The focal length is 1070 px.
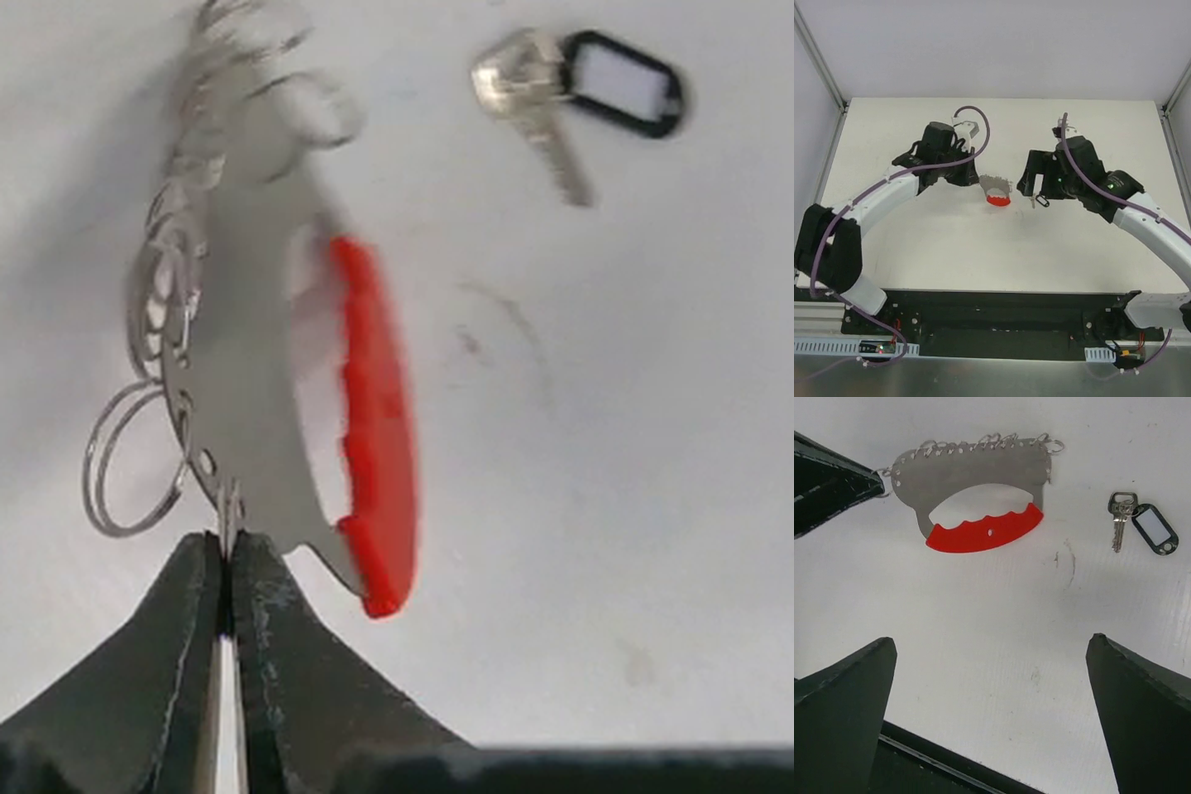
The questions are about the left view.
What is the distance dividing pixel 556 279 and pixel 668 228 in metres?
0.043

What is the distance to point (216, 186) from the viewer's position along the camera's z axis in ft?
0.822

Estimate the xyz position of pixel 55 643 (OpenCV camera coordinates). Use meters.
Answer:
(-0.086, 0.062, 0.257)

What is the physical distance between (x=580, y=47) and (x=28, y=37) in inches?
6.12

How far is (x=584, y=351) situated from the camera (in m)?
0.325

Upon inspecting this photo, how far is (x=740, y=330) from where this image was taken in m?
0.352

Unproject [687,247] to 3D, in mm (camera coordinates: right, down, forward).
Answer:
(87, -45, 340)

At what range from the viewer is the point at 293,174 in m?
0.270

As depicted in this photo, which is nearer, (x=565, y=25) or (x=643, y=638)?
(x=565, y=25)

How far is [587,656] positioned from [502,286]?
11.6 cm

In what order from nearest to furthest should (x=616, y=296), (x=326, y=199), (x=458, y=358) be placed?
1. (x=326, y=199)
2. (x=458, y=358)
3. (x=616, y=296)

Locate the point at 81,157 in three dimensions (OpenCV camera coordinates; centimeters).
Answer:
(-7.8, -5.9, 25.4)

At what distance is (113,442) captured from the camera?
261mm

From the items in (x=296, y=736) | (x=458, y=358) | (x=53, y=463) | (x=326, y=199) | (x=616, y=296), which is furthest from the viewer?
(x=616, y=296)

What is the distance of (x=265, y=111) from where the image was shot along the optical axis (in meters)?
0.269

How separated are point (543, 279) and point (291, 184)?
8.5 cm

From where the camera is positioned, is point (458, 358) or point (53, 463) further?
point (458, 358)

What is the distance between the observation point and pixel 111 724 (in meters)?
0.078

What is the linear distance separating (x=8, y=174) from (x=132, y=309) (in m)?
0.044

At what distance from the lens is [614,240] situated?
1.073 ft

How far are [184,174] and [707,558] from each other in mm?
205

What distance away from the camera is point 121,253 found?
259 millimetres

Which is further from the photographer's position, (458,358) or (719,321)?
(719,321)
